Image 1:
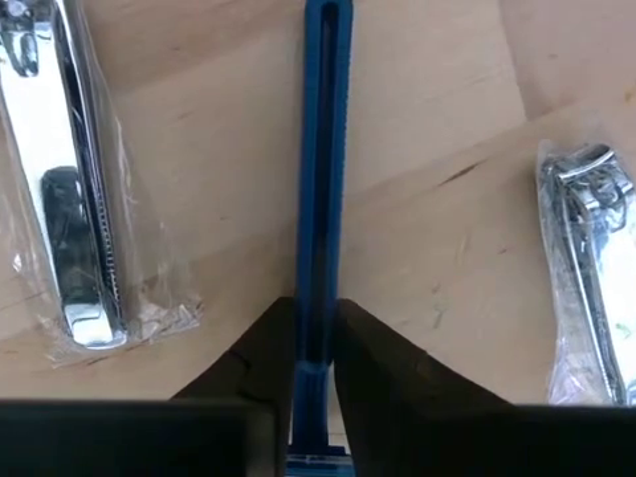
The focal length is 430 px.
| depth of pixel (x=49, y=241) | 0.086 m. |
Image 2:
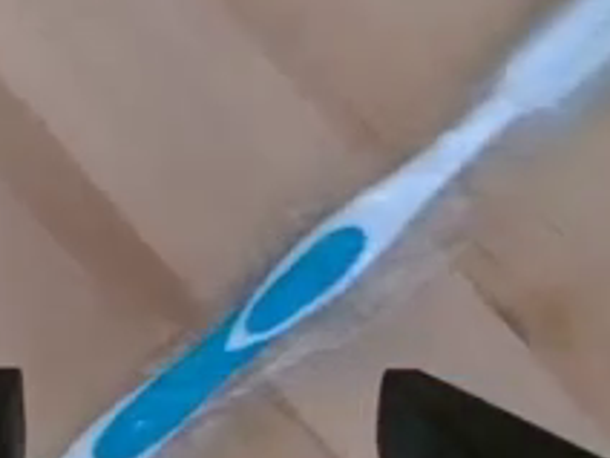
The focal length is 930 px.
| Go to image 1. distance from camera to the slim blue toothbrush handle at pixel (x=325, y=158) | 0.100 m. |
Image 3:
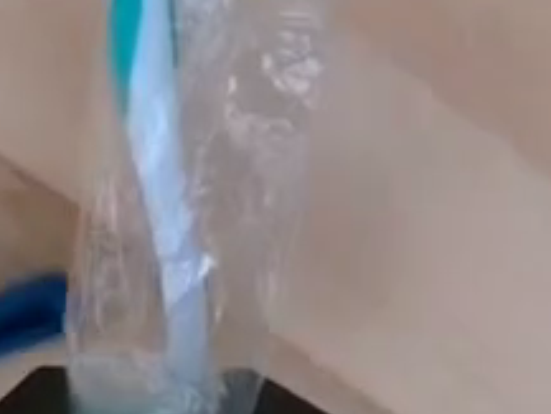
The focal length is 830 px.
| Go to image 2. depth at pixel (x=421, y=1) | 0.206 m. |
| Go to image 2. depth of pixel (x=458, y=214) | 0.208 m. |
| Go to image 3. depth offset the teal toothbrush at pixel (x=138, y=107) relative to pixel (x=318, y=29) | -0.032 m. |
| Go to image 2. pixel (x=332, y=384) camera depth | 0.205 m. |
